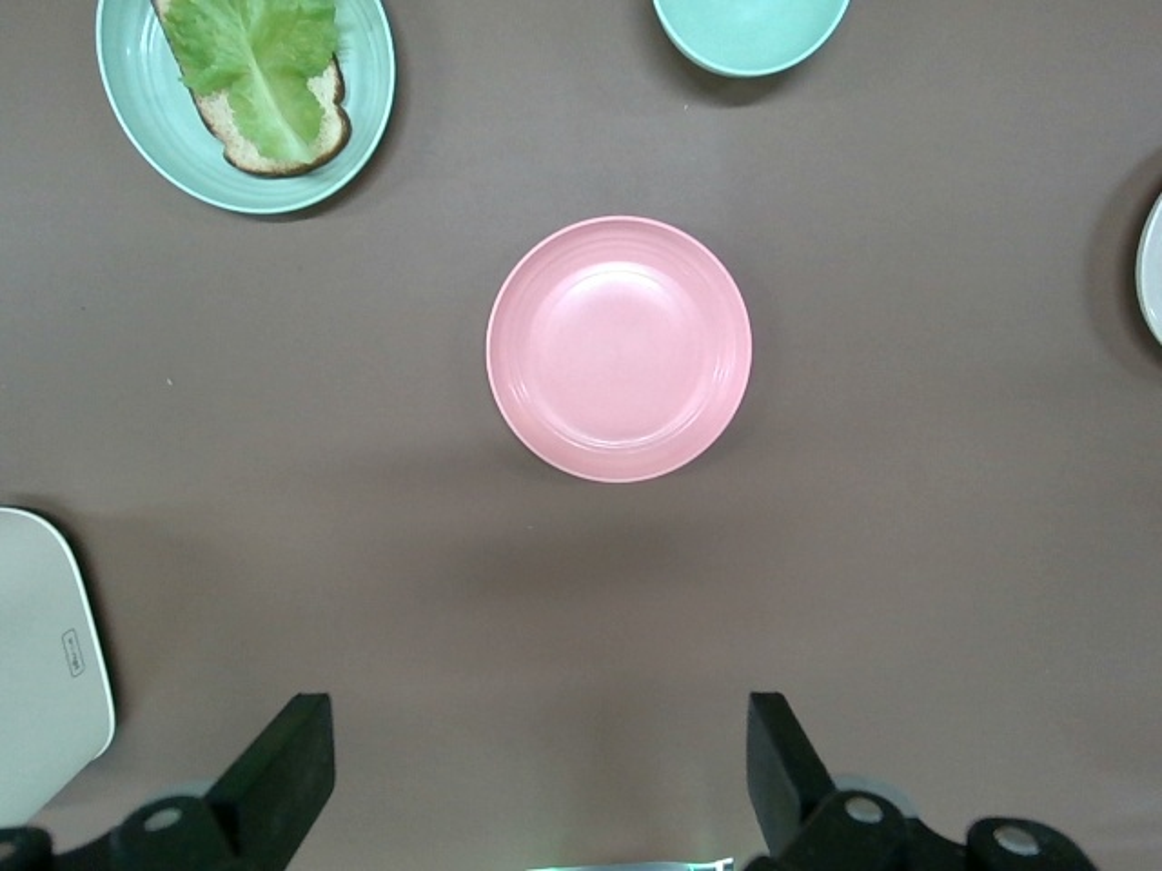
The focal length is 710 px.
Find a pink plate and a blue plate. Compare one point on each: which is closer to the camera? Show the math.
Pink plate: at (620, 327), depth ≈ 53.9 cm
Blue plate: at (736, 37), depth ≈ 48.9 cm
Comparison: 48.9 < 53.9
Closer to the camera: blue plate
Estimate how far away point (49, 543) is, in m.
0.546
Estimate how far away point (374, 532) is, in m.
0.574
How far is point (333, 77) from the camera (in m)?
0.493
